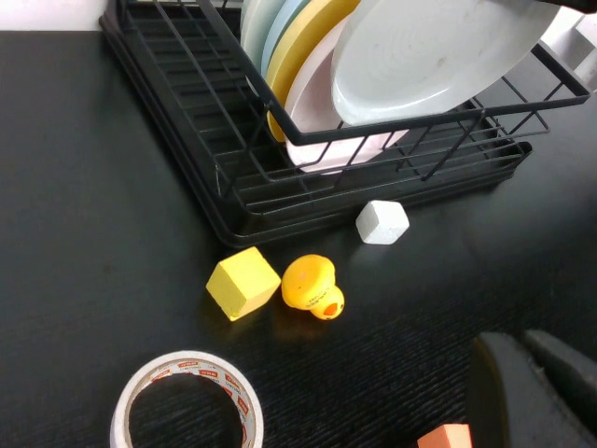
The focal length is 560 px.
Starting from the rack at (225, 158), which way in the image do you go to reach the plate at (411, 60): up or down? up
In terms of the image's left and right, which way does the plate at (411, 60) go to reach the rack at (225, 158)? left
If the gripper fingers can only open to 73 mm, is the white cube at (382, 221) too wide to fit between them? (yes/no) no
